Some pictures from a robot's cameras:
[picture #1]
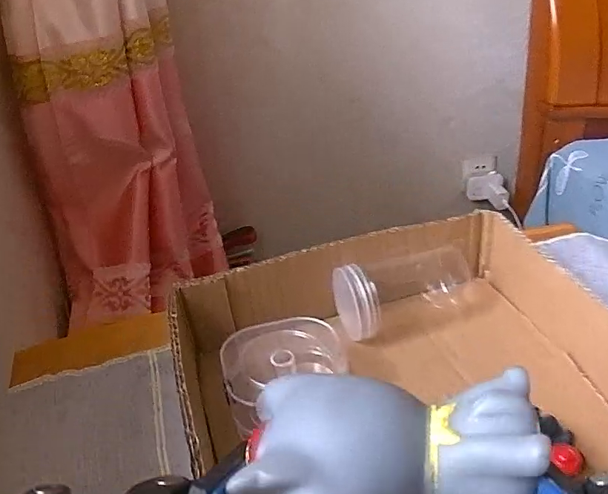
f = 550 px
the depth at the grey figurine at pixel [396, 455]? around 11.0 cm
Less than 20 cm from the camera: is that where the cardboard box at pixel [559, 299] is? no
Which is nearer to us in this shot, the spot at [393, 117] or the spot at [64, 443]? the spot at [64, 443]
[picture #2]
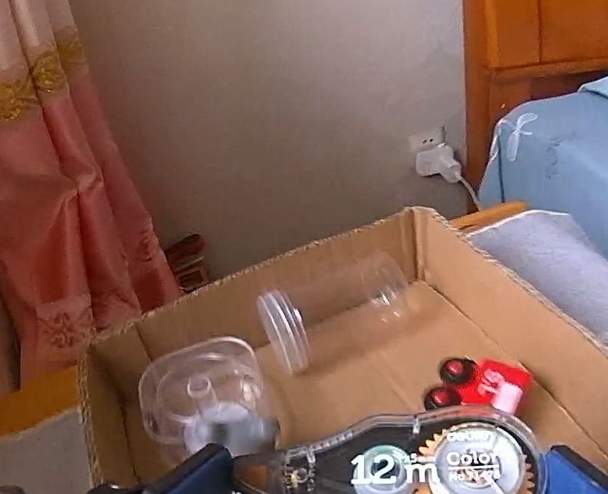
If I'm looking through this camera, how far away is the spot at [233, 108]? around 102.6 cm
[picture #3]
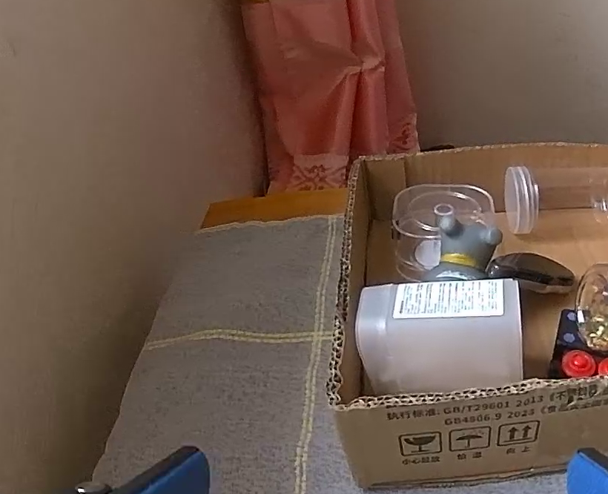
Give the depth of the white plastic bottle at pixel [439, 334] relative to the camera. around 26.1 cm
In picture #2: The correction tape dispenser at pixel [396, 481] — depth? around 12.4 cm
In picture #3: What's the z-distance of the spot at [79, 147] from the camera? around 43.9 cm
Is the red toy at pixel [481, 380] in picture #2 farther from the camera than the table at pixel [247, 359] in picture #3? no
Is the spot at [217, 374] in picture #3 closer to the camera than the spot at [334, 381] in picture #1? no
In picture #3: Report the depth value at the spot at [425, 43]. around 105.0 cm
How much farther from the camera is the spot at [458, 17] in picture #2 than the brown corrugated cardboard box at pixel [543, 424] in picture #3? 83.7 cm
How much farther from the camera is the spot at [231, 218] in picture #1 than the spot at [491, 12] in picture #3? 16.1 cm
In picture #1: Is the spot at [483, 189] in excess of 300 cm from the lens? no
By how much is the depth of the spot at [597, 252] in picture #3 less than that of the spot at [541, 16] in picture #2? 53.7 cm
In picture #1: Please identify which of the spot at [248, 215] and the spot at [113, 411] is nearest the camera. the spot at [113, 411]
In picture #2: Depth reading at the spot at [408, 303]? around 38.9 cm
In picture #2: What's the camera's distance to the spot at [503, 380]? around 26.9 cm
